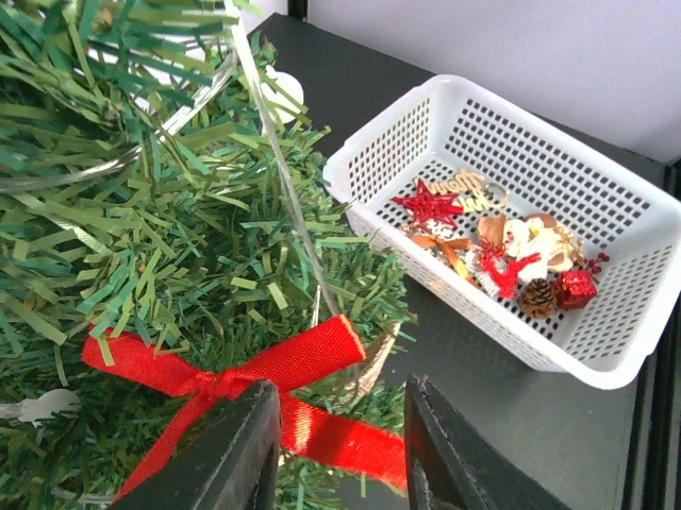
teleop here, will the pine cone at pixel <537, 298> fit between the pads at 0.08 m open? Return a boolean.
True
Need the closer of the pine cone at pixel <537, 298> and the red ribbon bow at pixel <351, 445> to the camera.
The red ribbon bow is the nearer one.
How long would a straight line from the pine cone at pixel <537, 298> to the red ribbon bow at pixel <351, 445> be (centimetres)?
It's about 40.9 cm.
